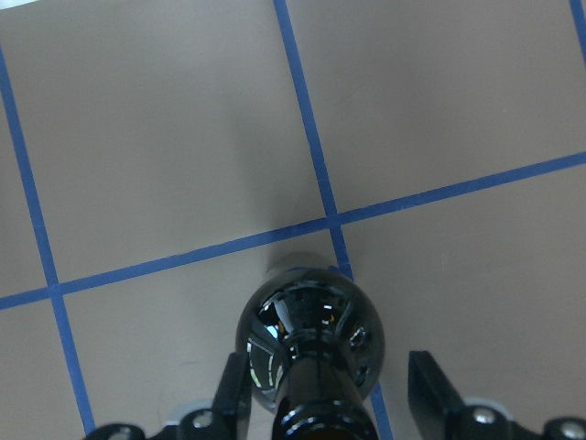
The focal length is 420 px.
Query: Compute the norm of the vector from pixel column 287, row 390 to pixel column 60, row 413. Report lengths in cm. Leave out the unit.
Result: 31.8
Query: What's the camera's distance to pixel column 60, row 413? Report lengths in cm. Leave out the unit.
Result: 35.4
Query: Taking 50 centimetres as the threshold, is pixel column 101, row 239 beyond it from the camera?
Result: no
Query: What's the distance from my viewpoint to pixel column 391, row 79? Report lengths in cm. Leave out the unit.
Result: 35.3
Query: Can you estimate how far pixel column 27, row 319 is from pixel column 298, row 410? Report lengths in cm. Leave out the unit.
Result: 33.3
Query: Is pixel column 341, row 243 more distant from the camera than 20 centimetres?
Result: yes
